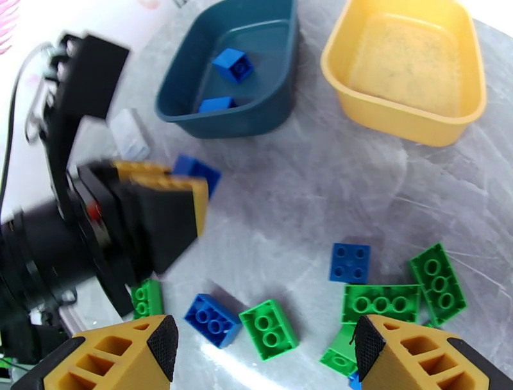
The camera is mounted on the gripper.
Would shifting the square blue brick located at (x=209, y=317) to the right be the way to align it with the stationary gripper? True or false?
true
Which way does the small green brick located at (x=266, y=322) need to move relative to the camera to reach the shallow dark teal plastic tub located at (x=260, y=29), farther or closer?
farther
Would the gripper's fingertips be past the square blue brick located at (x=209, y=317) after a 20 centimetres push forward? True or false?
true
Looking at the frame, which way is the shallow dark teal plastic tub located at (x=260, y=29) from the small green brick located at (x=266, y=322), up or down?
up
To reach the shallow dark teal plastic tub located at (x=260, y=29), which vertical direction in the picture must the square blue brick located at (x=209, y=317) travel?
up
